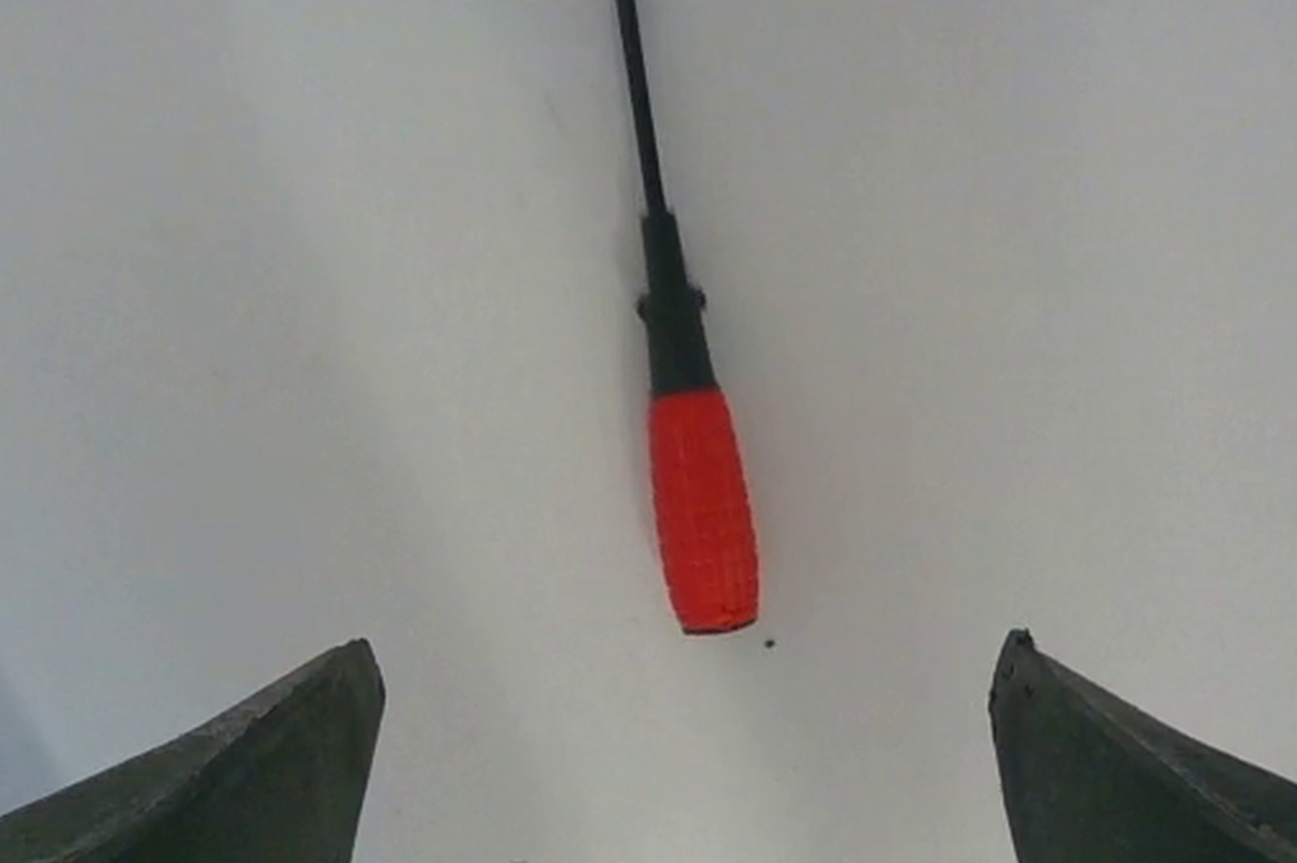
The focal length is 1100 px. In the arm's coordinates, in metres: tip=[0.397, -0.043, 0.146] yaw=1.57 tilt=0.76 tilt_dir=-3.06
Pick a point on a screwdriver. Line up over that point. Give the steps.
Screwdriver: at (698, 476)
Spot straight below the gripper: (720, 547)
Gap right in the picture ≈ -0.006 m
Gap up in the picture ≈ 0.017 m
Picture right, in the arm's axes = (cos(yaw), sin(yaw)) = (cos(1.57), sin(1.57)) = (0.001, 1.000)
Picture up, in the arm's axes = (-sin(yaw), cos(yaw)) = (-1.000, 0.001)
Move = gap right × picture right + gap up × picture up = -0.006 × (0.001, 1.000) + 0.017 × (-1.000, 0.001) = (-0.017, -0.006) m
New position = tip + move = (0.397, -0.043) + (-0.017, -0.006) = (0.380, -0.049) m
Distance to move = √((-0.017)² + (-0.006)²) = 0.018 m
Lined up before moving (within 0.02 m)? 0.018 < 0.02, so yes
